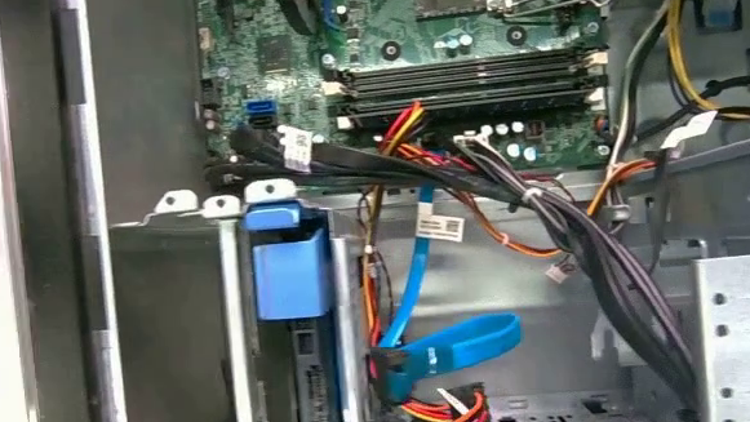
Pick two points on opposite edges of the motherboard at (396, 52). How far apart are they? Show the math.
Real size ≈ 23.8 cm
Edge pixels: (200, 52), (602, 52)
Size in pixels = 602 − 200 = 402 px
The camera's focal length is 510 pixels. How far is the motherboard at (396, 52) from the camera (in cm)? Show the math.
Distance = focal length × real size / size in pixels = 510 × 23.8 / 402 = 30.2 cm
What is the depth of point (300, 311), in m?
0.176
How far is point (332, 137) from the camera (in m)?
0.314
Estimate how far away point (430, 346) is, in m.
0.209
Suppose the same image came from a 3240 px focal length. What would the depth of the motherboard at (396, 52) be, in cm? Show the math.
Distance = focal length × real size / size in pixels = 3240 × 23.8 / 402 = 191.8 cm
